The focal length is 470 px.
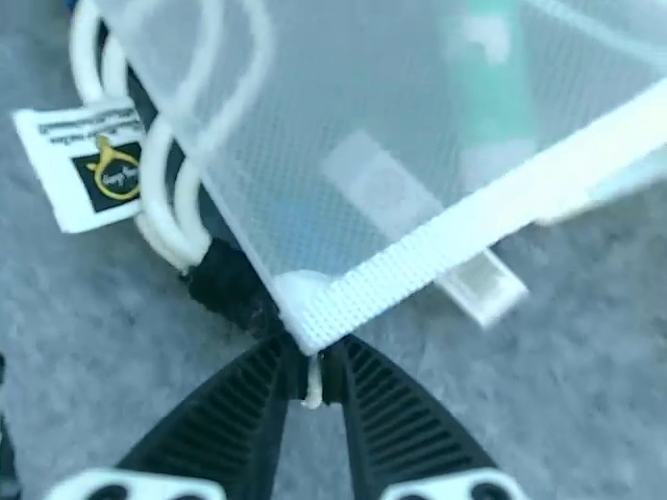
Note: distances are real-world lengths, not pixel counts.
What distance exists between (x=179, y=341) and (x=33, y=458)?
0.211ft

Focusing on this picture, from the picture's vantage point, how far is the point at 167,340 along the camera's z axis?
14.3 cm

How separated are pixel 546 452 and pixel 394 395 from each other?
7.0 centimetres

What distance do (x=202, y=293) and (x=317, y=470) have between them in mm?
66

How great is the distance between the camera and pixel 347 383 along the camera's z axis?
106 mm

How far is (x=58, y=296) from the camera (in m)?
0.143

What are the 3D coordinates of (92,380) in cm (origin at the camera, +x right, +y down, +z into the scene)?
(-7.9, 4.0, 14.6)

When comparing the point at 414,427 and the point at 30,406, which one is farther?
the point at 30,406

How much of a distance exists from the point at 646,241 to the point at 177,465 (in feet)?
0.417

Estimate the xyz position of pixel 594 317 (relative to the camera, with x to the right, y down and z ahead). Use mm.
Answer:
(70, 19, 133)

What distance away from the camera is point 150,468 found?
0.078 meters

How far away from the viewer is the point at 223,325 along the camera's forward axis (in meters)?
0.142

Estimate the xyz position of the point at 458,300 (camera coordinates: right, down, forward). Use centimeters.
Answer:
(3.0, 1.4, 12.7)

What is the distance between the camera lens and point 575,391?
0.137 m

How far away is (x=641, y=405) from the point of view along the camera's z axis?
136 mm

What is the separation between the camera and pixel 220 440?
0.088 meters

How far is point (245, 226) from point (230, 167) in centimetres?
1.7

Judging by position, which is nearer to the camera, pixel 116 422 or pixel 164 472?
pixel 164 472

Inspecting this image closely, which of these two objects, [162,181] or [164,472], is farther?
[162,181]

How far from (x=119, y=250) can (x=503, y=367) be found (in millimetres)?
118

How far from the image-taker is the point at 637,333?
13.3 cm
